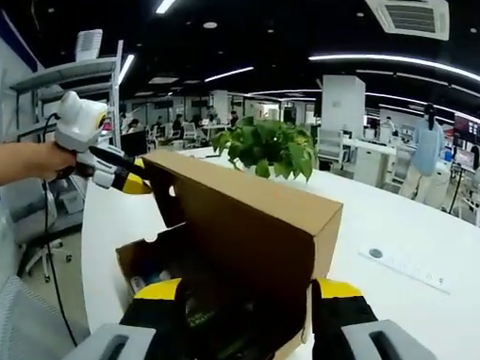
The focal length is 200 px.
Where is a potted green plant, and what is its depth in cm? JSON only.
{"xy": [276, 148], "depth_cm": 62.3}
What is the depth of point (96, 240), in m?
0.437
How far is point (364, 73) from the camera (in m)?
3.882
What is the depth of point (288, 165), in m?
0.651
